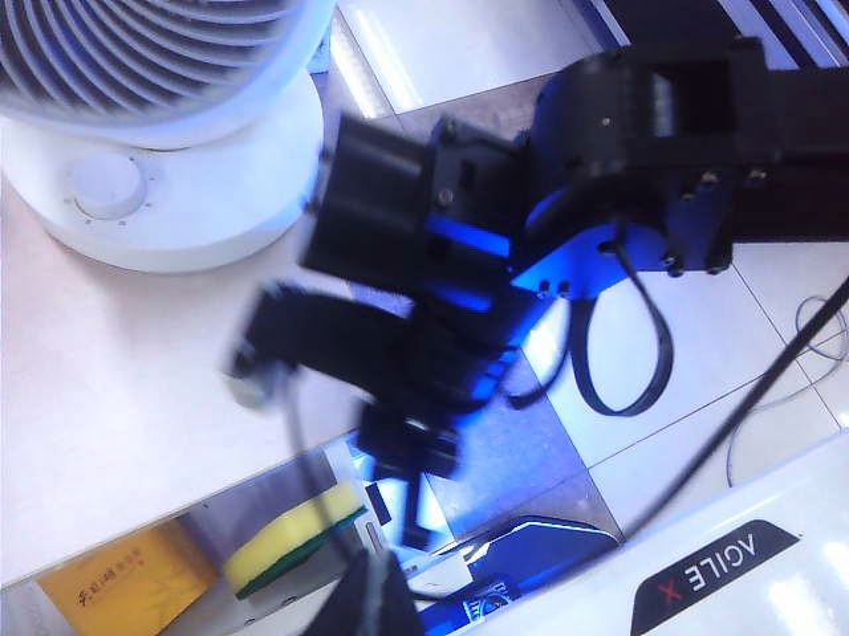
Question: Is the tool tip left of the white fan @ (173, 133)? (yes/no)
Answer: no

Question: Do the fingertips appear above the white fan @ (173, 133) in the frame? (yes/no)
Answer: No.

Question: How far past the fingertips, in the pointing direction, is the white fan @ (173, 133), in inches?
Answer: Approx. 8.9 in.

